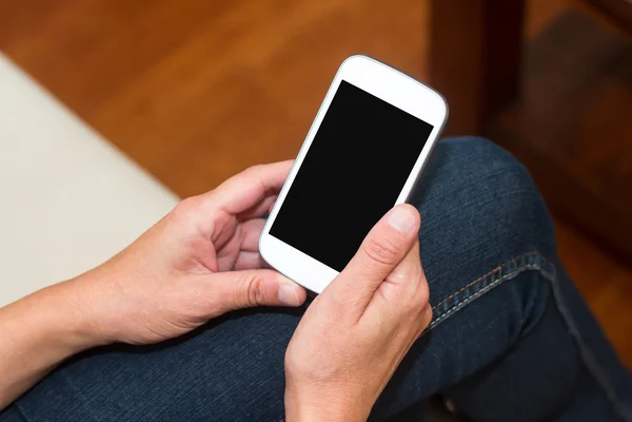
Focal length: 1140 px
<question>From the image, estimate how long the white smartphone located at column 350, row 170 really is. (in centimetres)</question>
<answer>Best guess, 13 centimetres.</answer>
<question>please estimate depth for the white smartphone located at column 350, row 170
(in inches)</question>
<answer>25 inches, roughly.</answer>
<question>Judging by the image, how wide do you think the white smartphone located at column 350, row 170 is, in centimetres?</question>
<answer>Looks like 6 centimetres.</answer>
